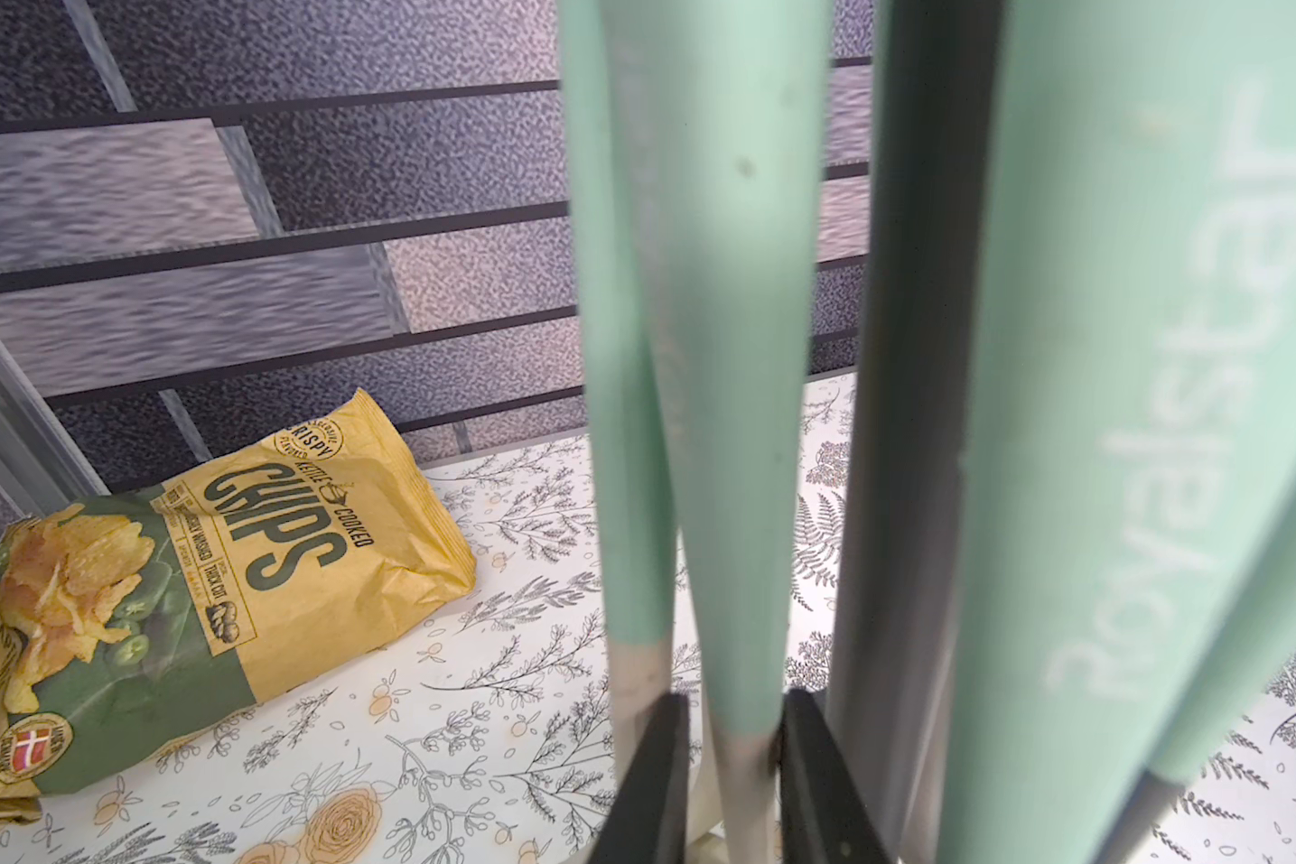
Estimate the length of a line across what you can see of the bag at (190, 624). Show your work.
Real size: about 15.2 cm
Edges: (125, 494), (234, 712)
Apparent size = sqrt((234 - 125)^2 + (712 - 494)^2) = 244 px
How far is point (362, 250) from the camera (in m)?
0.495
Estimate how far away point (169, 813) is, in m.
0.336
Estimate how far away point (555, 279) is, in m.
0.560
